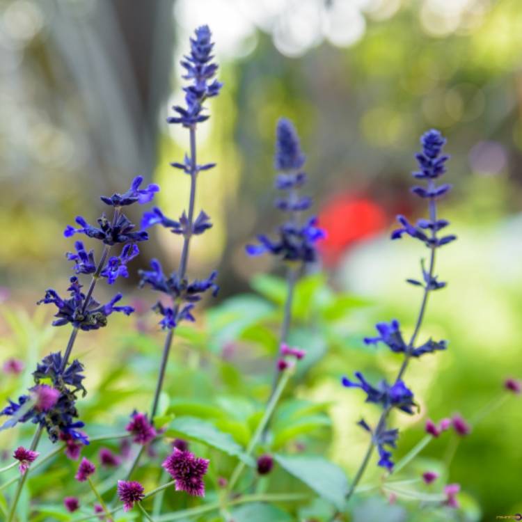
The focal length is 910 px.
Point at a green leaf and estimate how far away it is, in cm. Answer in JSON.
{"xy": [207, 436], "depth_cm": 61.2}
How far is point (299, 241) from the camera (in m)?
0.778
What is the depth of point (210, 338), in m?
0.911
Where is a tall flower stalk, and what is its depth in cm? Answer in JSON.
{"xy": [188, 220], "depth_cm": 62.7}
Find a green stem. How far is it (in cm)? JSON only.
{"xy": [261, 425], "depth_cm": 66.9}
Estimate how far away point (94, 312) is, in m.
0.570
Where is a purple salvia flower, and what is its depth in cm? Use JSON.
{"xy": [392, 328], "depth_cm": 65.2}
